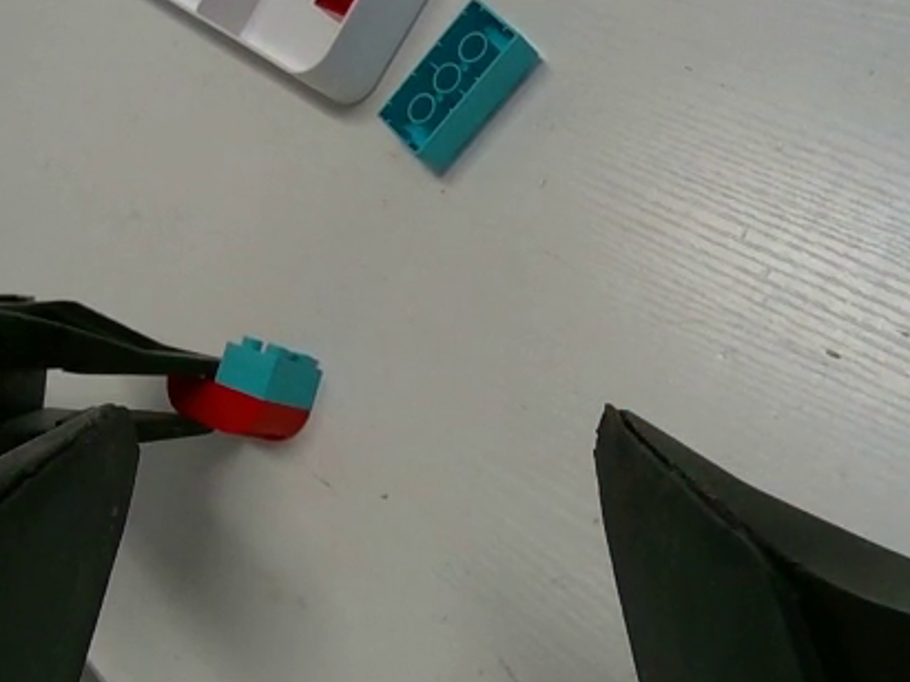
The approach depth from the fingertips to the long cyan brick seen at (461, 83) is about 22.3cm.
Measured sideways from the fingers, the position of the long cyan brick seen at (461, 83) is 2.9cm right.
